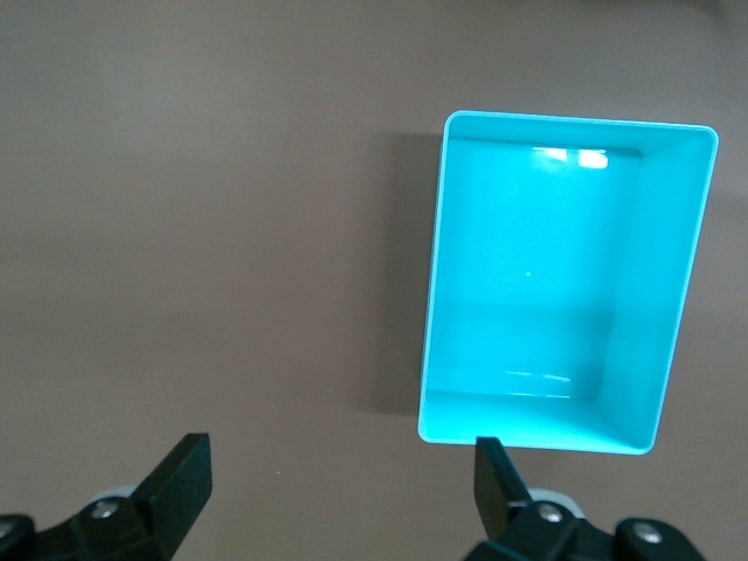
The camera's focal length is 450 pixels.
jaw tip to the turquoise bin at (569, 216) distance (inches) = 16.9
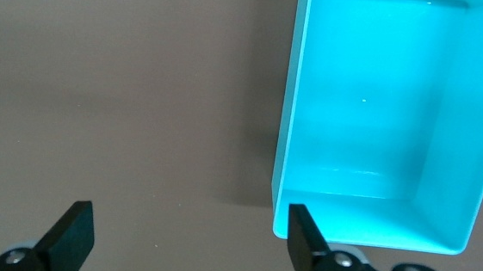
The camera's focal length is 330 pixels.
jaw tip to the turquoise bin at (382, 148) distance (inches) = 16.1
